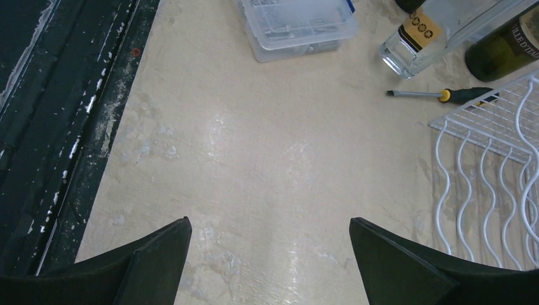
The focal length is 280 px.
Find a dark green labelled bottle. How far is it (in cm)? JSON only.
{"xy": [506, 51], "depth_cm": 41.3}
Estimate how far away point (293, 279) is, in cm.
27.7
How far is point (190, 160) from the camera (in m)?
0.278
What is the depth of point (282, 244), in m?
0.283
